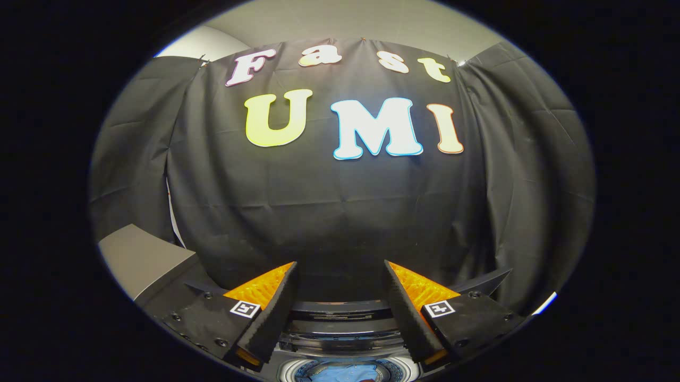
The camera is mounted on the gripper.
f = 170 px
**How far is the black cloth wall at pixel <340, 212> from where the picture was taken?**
0.670 m

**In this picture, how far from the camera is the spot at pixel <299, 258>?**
0.701 m

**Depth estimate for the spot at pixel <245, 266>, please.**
0.696 m

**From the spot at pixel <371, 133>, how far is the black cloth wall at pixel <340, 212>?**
0.380 m

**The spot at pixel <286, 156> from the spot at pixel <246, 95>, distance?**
0.458 m

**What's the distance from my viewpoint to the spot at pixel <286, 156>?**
0.656 m

